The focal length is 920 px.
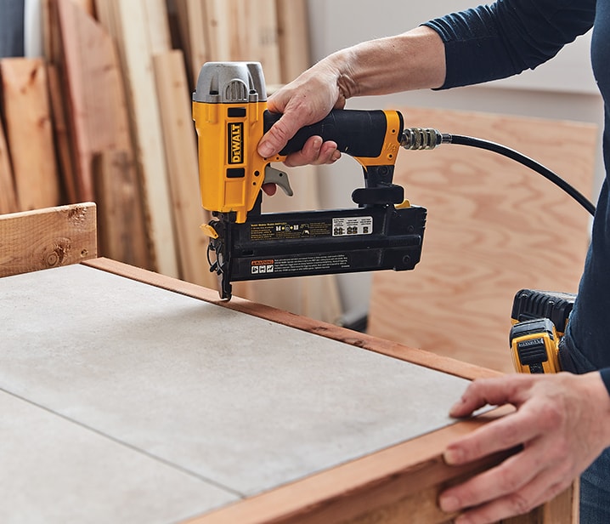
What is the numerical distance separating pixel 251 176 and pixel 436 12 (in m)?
2.07

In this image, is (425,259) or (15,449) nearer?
(15,449)

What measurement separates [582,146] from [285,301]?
132cm

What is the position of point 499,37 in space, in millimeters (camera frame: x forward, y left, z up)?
(1737, -366, 422)

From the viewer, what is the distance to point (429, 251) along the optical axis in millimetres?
3238

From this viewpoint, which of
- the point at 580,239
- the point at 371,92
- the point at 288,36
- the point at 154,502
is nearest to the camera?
the point at 154,502

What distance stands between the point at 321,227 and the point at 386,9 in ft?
7.03

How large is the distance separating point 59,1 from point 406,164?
1299 mm

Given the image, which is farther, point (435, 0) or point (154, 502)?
point (435, 0)

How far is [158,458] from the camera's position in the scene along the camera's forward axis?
3.26 feet

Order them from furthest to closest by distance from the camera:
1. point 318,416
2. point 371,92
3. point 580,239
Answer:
point 580,239, point 371,92, point 318,416

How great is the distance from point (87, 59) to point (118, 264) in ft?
5.01

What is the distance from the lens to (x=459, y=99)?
3367 mm

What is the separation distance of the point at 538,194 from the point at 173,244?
1.31 m

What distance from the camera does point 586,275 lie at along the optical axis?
4.57 feet

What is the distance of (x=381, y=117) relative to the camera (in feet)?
5.17

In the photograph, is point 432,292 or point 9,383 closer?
point 9,383

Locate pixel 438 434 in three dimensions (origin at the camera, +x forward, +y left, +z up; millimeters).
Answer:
(1069, -155, -199)

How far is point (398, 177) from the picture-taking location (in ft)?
10.9

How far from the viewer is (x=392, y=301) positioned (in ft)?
11.1

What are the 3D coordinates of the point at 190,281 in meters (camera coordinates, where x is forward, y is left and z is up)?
(3.41, 0.42, -0.07)

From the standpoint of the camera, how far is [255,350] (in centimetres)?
133

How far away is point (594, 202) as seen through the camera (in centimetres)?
301
